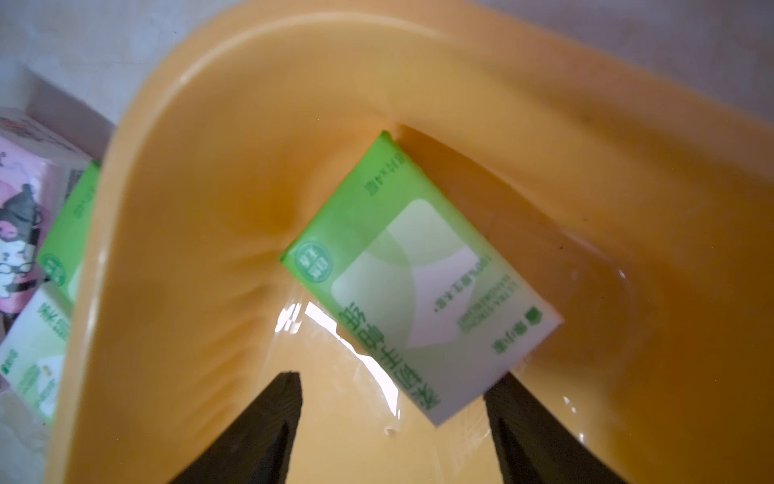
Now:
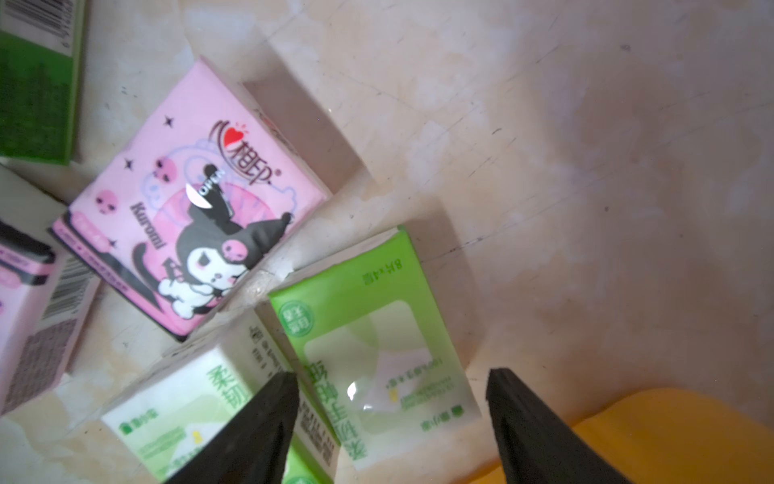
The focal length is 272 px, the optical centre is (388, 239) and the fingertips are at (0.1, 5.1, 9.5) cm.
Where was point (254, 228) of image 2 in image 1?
[10, 206]
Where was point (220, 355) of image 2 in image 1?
[43, 294]
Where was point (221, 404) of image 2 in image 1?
[55, 338]
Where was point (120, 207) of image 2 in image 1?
out of view
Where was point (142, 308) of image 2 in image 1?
out of view
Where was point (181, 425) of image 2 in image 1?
[34, 362]
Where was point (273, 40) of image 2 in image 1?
[30, 65]
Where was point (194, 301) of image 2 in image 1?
[4, 282]
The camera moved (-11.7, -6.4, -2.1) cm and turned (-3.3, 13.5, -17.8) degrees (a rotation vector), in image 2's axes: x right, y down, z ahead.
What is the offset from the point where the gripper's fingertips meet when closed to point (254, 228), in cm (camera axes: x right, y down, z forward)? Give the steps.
Same point in image 1: (10, 206)
Lens distortion: small
With the camera's turn undone = (10, 206) rotated by (3.3, -13.5, 17.8) degrees = (-239, -25)
Parallax in x = -239 - 254 = -493 px
Pixels from centre = -239 - 388 = -627 px
Depth = (focal length * move right - pixels from centre * move ahead) / parallax = (272 * (-11.7) - (-627) * (-2.1)) / (-493) = (-3182.4 - 1316.7) / (-493) = -4499.1 / (-493) = 9.1 cm
Right of the camera = (x - centre x) * depth / focal length = (254 - 388) * 9.1 / 272 = -4.5 cm
Down from the camera = (y - centre y) * depth / focal length = (228 - 239) * 9.1 / 272 = -0.4 cm
Offset = (right, down, depth) - fingertips = (-4.5, -0.4, 9.1) - (0.1, 5.1, 9.5) = (-4.6, -5.5, -0.4) cm
Is that point where the fingertips would close? no
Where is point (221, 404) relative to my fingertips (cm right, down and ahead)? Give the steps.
Same point in image 1: (55, 338)
Lens distortion: small
With the camera's turn undone = (55, 338) rotated by (3.3, -13.5, 17.8) degrees = (-193, 196)
Parallax in x = -193 - 221 = -414 px
Pixels from centre = -193 - 388 = -581 px
Depth = (focal length * move right - pixels from centre * move ahead) / parallax = (272 * (-11.7) - (-581) * (-2.1)) / (-414) = (-3182.4 - 1220.1) / (-414) = -4402.5 / (-414) = 10.6 cm
Right of the camera ~ -6.5 cm
Down from the camera ~ 6.0 cm
Offset = (right, down, depth) - fingertips = (-6.5, 6.0, 10.6) - (0.1, 5.1, 9.5) = (-6.6, 0.9, 1.1) cm
Is that point where the fingertips would close? no
